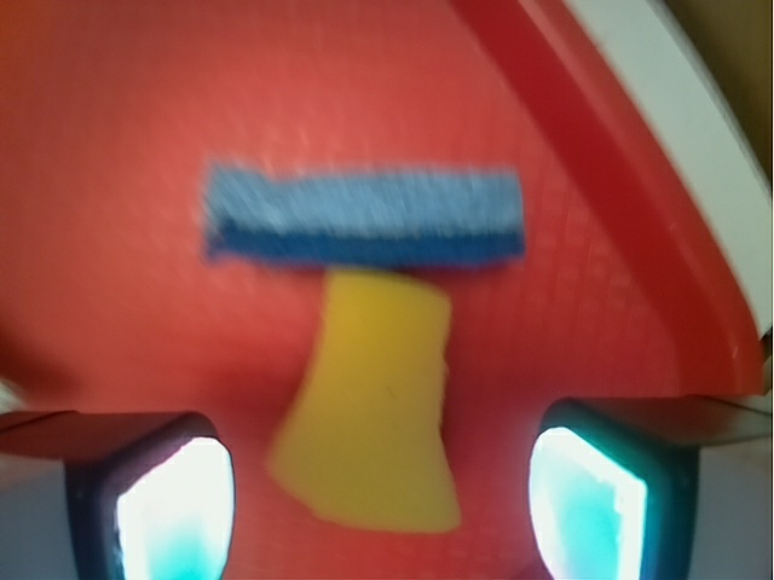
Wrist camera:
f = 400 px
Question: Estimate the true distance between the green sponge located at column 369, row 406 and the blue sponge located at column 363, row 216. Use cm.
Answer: 3.8 cm

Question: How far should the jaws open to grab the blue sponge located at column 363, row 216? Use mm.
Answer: 18 mm

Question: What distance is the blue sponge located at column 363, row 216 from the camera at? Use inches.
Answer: 3.0 in

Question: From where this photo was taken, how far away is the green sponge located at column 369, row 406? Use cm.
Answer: 8.1 cm

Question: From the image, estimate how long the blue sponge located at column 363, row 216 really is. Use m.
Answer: 0.062 m

